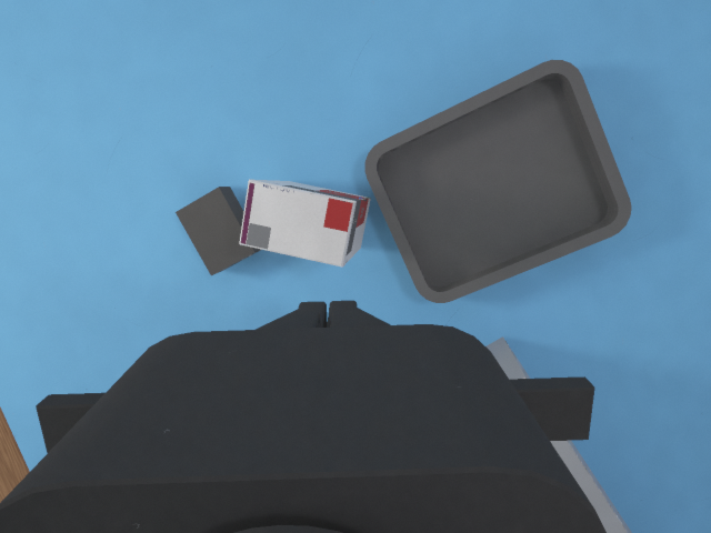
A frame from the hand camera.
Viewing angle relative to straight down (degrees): 12
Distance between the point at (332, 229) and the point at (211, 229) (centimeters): 9.4
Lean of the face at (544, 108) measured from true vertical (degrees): 90
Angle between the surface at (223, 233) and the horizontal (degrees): 0
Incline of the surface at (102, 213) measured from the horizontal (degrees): 0
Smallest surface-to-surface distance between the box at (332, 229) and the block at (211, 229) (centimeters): 1.5
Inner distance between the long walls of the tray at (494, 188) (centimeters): 7.9
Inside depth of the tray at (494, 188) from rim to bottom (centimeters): 1.3
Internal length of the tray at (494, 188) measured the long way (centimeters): 10.1
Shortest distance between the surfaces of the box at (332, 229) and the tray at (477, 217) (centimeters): 0.4
